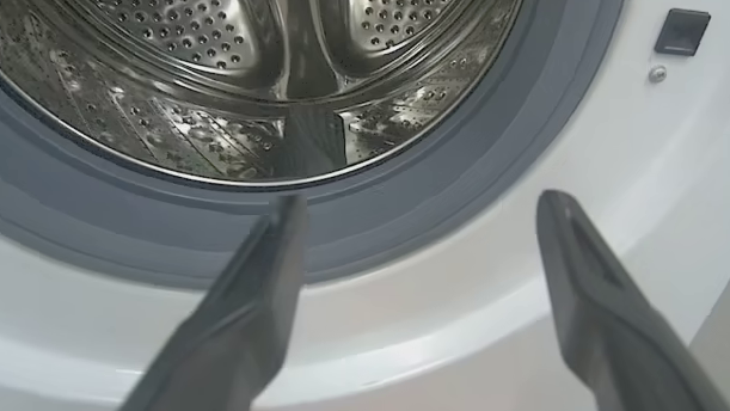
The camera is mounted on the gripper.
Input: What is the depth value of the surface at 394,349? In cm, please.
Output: 36.9 cm
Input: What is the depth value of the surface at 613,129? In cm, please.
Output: 28.1 cm
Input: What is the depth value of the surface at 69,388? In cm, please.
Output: 34.3 cm
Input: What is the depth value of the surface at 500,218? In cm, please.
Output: 30.9 cm
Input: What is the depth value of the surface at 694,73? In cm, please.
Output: 26.0 cm
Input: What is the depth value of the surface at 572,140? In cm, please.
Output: 28.7 cm
